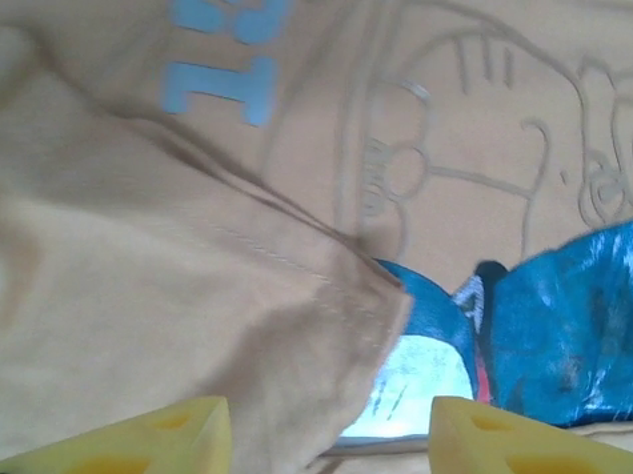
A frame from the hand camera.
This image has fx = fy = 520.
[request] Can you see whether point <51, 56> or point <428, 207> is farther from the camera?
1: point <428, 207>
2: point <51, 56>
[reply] 1
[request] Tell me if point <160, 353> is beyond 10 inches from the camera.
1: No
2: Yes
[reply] 1
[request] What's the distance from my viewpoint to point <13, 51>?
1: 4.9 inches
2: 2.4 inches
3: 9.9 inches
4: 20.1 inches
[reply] 1
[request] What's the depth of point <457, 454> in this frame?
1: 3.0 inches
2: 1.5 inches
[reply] 1
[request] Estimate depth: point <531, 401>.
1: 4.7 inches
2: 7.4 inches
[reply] 2
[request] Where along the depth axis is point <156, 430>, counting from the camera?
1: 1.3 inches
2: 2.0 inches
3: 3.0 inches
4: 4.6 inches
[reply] 3
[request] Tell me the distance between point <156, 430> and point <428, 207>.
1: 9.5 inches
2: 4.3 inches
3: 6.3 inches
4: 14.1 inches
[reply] 2
